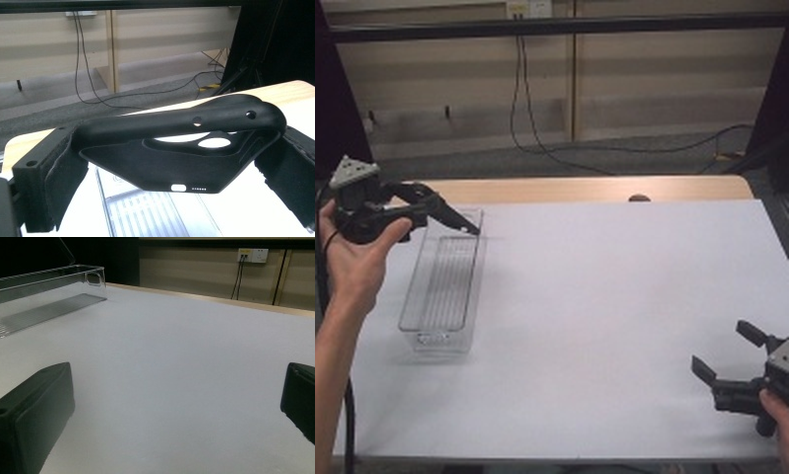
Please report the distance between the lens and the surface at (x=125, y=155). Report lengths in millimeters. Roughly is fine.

Around 94 millimetres

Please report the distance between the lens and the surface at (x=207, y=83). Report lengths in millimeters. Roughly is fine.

Around 1970 millimetres

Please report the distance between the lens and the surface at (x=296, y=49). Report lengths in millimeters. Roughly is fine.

Around 1245 millimetres

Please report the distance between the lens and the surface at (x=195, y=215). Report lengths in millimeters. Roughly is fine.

Around 291 millimetres

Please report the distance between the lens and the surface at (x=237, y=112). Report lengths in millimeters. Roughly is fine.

Around 74 millimetres

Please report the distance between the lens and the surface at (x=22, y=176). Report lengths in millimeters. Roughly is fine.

Around 62 millimetres

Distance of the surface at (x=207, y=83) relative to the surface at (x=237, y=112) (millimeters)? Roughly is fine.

Around 1969 millimetres

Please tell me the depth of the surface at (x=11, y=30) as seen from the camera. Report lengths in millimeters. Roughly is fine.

Around 1112 millimetres

